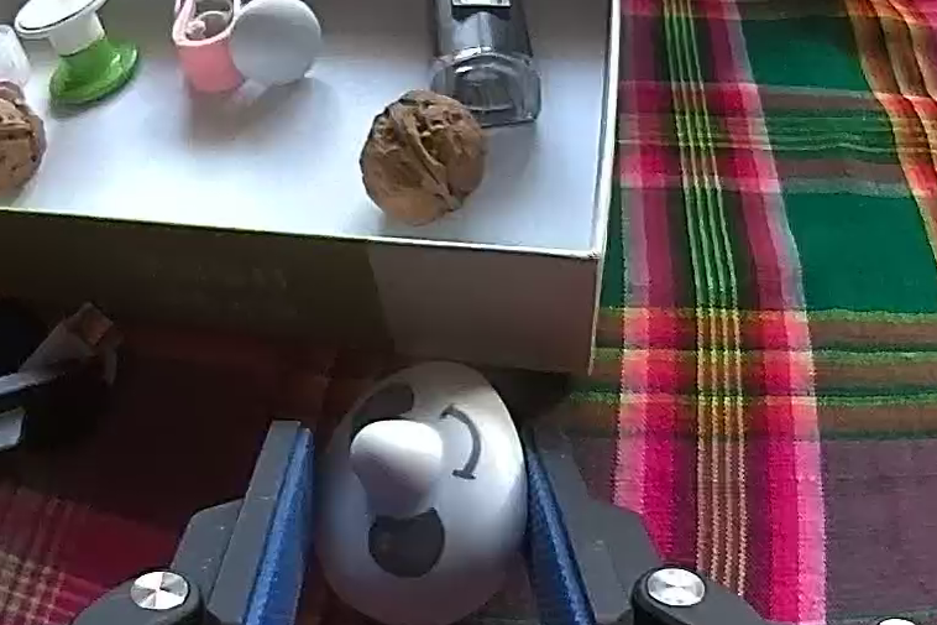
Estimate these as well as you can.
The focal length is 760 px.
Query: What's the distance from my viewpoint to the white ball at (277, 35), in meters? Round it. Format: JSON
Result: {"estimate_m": 0.20}
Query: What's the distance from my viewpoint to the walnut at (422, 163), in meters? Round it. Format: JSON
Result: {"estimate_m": 0.15}
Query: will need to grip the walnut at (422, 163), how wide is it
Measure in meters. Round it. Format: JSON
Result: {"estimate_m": 0.03}
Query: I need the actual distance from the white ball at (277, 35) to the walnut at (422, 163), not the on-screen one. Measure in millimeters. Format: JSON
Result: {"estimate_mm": 72}
